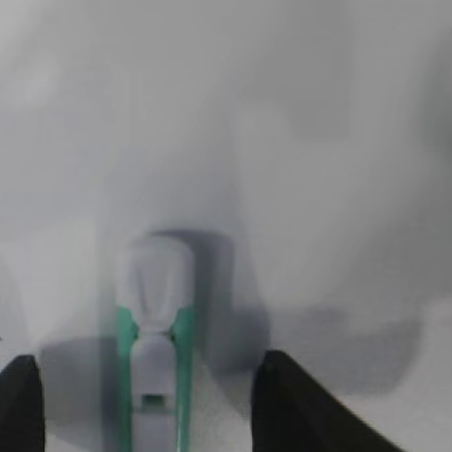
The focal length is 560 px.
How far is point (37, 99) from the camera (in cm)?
11.0
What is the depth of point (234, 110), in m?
0.110
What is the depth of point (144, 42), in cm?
10.7
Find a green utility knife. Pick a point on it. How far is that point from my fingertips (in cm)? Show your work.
Where the fingertips would meet: at (143, 370), depth: about 12.1 cm
Green utility knife: at (155, 320), depth: about 10.7 cm
Forward = object depth - fingertip depth = 10.7 - 12.1 = -1.4 cm
Right of the fingertips: about 0.2 cm
Down from the fingertips: about -1.2 cm
Total distance = sqrt(forward^2 + right^2 + down^2) = sqrt((-1.4)^2 + 0.2^2 + (-1.2)^2) = 1.9 cm
